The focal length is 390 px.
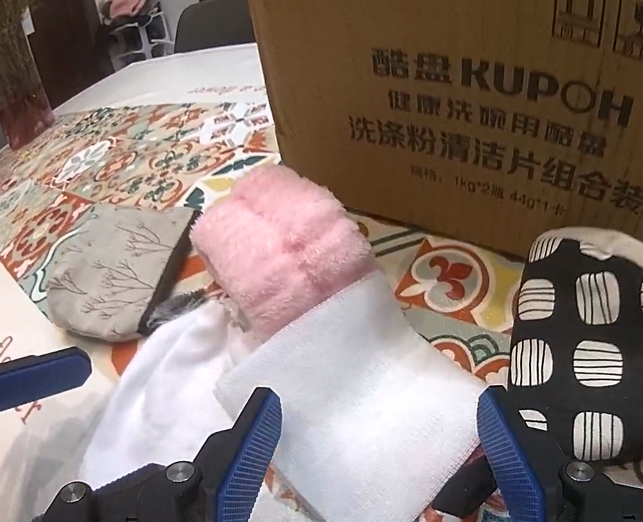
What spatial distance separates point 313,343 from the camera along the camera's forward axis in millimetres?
134

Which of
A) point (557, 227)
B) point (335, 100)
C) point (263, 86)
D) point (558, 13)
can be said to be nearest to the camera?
point (558, 13)

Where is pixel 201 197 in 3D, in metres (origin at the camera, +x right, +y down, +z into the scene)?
(-0.085, -0.045, 0.269)

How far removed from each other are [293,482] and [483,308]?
0.106 m

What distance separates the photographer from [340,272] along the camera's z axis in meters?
0.138

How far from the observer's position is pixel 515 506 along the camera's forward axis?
70 mm

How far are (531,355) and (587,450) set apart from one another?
0.126ft

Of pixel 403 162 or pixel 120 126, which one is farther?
pixel 120 126

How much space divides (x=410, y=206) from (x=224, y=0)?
2.676 ft

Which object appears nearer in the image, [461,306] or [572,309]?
[572,309]

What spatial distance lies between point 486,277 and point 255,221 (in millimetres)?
106

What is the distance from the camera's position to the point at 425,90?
0.143 meters

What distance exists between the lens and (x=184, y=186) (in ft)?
0.941

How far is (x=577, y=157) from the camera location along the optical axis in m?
0.122

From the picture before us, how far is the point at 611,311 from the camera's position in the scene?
10.4cm

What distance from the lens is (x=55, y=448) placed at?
14.3 cm

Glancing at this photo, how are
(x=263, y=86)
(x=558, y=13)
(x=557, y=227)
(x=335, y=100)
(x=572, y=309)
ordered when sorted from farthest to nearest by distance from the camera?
1. (x=263, y=86)
2. (x=335, y=100)
3. (x=557, y=227)
4. (x=572, y=309)
5. (x=558, y=13)

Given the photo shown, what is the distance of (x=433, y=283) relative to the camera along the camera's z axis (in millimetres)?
176

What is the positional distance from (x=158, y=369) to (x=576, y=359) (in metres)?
0.164

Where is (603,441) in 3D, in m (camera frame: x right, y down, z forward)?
(0.083, 0.054, 0.087)

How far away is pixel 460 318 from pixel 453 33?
11.6cm

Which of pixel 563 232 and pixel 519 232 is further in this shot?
pixel 519 232

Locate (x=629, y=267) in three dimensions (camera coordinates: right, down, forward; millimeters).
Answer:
(102, 0, 102)
